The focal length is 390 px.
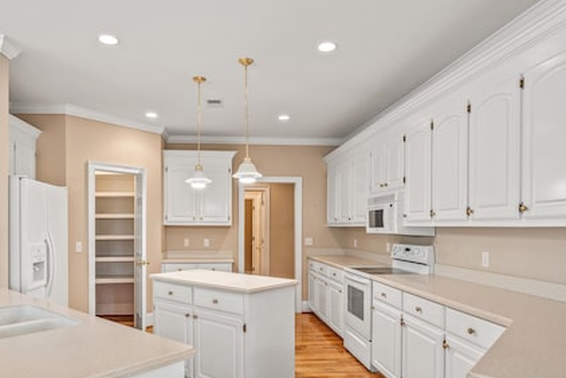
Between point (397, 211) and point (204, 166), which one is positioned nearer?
point (397, 211)

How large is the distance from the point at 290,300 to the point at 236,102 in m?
2.27

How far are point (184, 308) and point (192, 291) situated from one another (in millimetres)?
177

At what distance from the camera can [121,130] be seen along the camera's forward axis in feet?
15.7

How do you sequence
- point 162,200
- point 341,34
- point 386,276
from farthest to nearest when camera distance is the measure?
point 162,200 → point 386,276 → point 341,34

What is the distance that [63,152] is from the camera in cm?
418

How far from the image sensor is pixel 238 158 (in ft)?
19.7

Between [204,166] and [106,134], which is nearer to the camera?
[106,134]

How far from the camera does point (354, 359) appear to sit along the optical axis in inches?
152

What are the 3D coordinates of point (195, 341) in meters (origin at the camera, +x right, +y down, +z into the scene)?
(-0.72, 1.24, 3.01)

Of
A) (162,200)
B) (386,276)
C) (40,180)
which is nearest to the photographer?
(386,276)

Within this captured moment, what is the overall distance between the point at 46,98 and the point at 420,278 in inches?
160

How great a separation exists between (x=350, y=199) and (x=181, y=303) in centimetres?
272

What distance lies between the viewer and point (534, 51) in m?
2.35

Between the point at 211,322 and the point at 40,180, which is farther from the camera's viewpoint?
the point at 40,180

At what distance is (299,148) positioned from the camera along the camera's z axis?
20.2 ft

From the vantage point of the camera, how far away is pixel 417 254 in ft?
12.5

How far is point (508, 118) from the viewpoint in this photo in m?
2.51

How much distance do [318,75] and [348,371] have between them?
271 cm

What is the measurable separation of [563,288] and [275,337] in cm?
188

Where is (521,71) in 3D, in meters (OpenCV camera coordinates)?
(1.34, -0.65, 2.45)

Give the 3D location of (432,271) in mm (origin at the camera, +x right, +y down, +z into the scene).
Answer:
(1347, 769, 3651)

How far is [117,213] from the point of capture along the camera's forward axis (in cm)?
551
